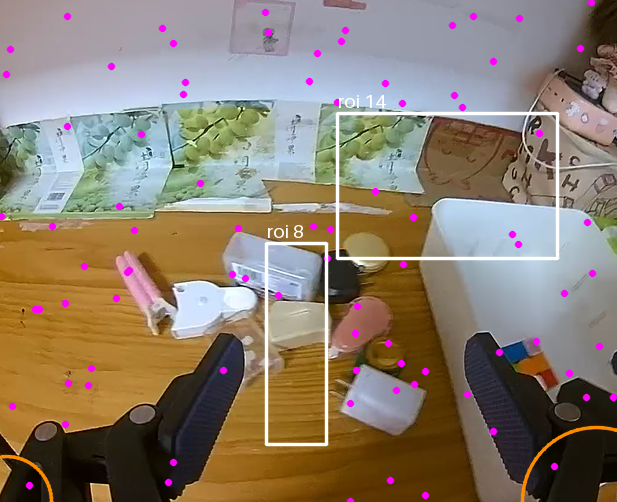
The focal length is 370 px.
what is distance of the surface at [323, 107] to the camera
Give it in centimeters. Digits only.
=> 44.7
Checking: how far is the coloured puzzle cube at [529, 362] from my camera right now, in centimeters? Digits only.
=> 26.7
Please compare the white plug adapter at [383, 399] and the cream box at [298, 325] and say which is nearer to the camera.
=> white plug adapter
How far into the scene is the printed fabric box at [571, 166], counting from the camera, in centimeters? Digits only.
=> 36.2
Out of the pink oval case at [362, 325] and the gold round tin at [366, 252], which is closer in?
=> pink oval case
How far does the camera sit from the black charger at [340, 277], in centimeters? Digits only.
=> 36.2
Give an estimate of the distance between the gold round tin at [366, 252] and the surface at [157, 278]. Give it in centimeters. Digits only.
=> 23.1
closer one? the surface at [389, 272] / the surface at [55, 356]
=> surface at [55, 356]
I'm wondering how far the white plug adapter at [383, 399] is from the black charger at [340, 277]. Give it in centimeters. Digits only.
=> 14.0
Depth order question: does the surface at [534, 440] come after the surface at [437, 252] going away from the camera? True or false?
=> false
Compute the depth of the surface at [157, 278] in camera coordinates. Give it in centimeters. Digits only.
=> 37.2
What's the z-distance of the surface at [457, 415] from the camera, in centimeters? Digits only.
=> 29.1
